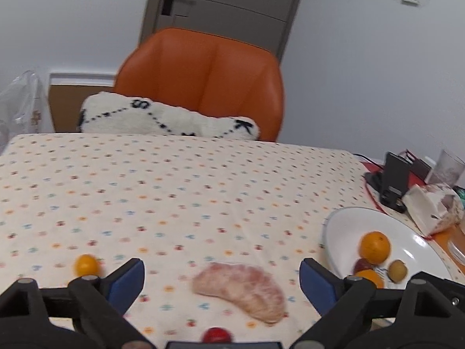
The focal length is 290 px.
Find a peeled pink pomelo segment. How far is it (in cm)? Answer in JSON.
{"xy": [242, 291], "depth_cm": 25.6}
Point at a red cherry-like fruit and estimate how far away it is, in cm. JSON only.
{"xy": [216, 334], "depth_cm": 20.5}
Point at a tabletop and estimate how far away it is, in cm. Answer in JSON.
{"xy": [147, 198], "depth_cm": 35.1}
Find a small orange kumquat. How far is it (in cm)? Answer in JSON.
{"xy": [86, 265], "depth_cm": 22.6}
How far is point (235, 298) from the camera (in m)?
0.25
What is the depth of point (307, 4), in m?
1.46
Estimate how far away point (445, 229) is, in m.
0.47
